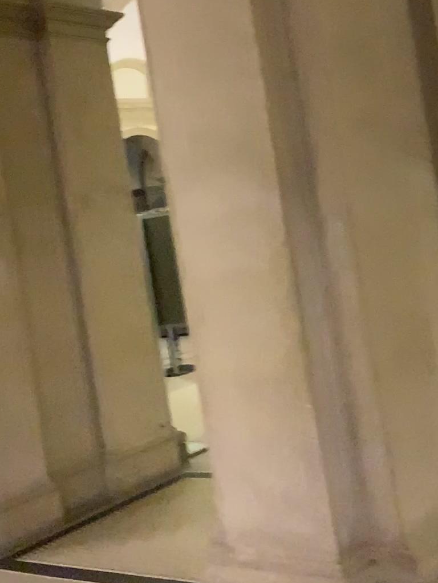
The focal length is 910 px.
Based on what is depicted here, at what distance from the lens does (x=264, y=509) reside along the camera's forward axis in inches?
142

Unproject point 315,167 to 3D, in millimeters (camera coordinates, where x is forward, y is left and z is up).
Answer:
(3419, -367, 472)

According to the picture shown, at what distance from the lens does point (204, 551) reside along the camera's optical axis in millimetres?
4515

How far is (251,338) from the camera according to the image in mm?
3541

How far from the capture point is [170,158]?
366 centimetres

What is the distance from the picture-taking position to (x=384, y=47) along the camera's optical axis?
3.75 meters

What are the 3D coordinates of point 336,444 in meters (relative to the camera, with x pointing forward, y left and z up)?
(3.49, -0.45, -0.58)

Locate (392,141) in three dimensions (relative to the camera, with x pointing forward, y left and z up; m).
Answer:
(3.72, -0.72, 0.62)

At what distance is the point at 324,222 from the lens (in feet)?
11.2

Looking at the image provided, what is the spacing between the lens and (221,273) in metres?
3.58

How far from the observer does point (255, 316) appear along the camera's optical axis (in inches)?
138

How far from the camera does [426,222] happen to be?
4026 mm
